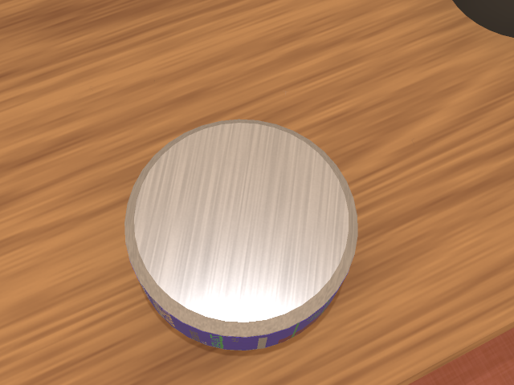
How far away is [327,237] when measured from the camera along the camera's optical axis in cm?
21.5

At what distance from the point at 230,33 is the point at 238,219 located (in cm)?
11.7

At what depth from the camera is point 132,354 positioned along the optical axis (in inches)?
9.08

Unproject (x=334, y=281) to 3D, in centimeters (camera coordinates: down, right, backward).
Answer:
(3.1, 2.7, -21.0)

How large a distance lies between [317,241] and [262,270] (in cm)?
2.3

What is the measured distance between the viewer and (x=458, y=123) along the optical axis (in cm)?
27.7

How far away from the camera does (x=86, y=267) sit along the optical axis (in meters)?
0.244

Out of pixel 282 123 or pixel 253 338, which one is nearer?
pixel 253 338

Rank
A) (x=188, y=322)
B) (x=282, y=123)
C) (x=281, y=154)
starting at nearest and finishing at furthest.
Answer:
(x=188, y=322)
(x=281, y=154)
(x=282, y=123)

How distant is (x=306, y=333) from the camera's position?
236 mm

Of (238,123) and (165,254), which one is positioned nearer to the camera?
(165,254)

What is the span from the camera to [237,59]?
0.288m

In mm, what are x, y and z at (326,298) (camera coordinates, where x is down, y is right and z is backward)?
(37, 24, -209)

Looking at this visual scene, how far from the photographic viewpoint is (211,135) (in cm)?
23.1

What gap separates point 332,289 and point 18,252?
0.422ft

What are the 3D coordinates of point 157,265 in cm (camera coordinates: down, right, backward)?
(2.5, -3.4, -20.9)

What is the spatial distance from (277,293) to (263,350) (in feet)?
0.123

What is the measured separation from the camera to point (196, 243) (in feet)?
0.698

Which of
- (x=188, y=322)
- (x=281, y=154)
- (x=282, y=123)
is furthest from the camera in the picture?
(x=282, y=123)

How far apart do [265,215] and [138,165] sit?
74 millimetres

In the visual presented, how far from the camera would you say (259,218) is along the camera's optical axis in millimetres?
217

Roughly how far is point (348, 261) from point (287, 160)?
0.044m
